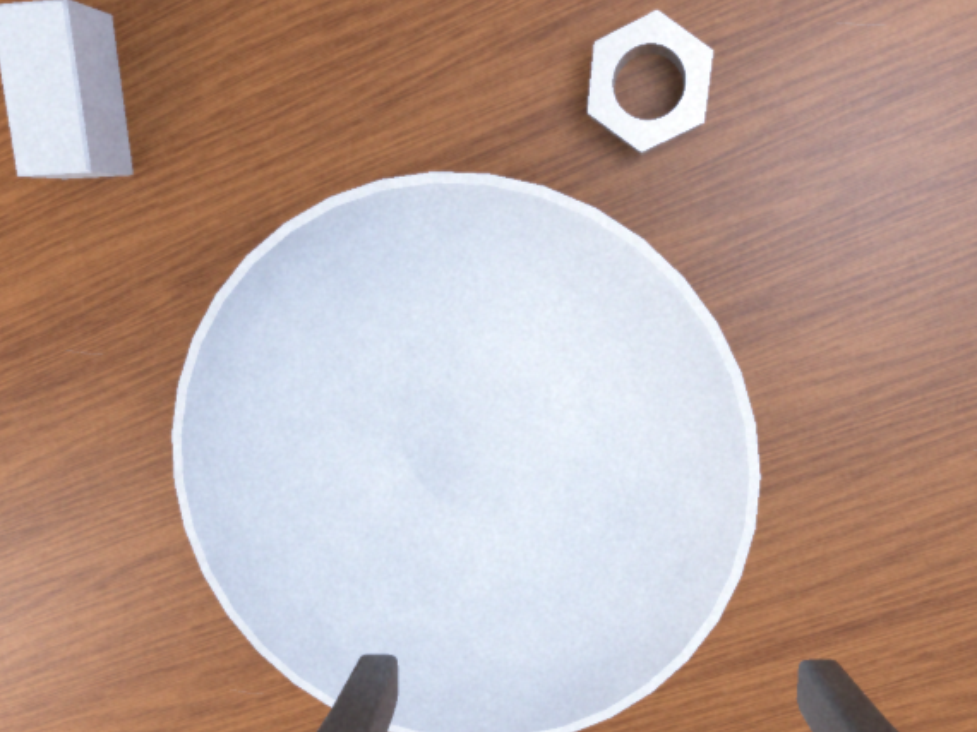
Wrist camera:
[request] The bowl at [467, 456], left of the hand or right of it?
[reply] Left
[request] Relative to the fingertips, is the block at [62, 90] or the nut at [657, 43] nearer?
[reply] The nut
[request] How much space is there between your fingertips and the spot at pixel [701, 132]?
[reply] Around 22.5 centimeters
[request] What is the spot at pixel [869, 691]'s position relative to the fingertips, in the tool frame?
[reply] 12.1 centimeters right, 10.2 centimeters down and 19.3 centimeters forward
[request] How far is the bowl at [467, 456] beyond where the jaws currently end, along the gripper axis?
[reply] Around 20.3 centimeters
